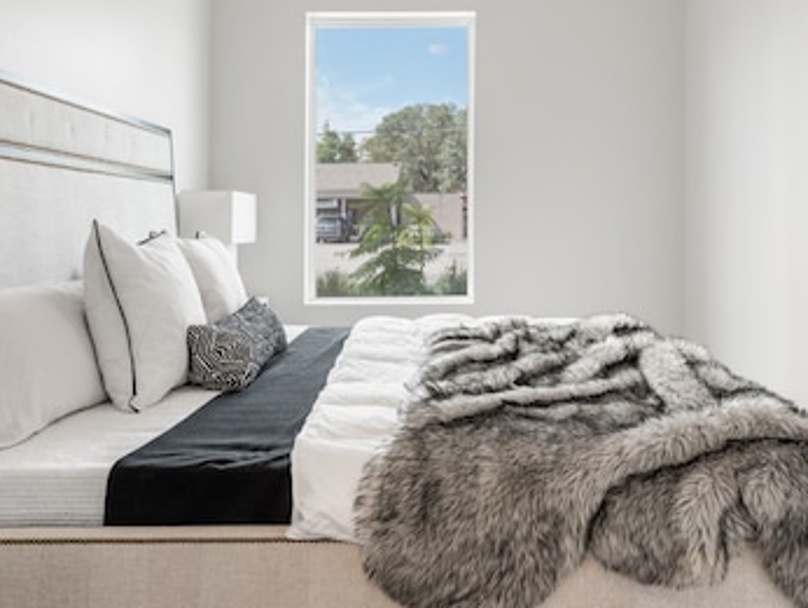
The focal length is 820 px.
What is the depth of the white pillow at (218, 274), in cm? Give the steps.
Opposite edges: (201, 236), (228, 315)
True size ≈ 28.5 cm
Size in the image = √((228 - 201)² + (315 - 236)²) = 83 px
Depth = focal length × true size / size in the image = 820 × 28.5 / 83 = 281.6 cm
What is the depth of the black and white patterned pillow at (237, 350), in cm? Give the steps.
Opposite edges: (187, 344), (288, 344)
True size ≈ 28.2 cm
Size in the image = 288 - 187 = 101 px
Depth = focal length × true size / size in the image = 820 × 28.2 / 101 = 229.0 cm
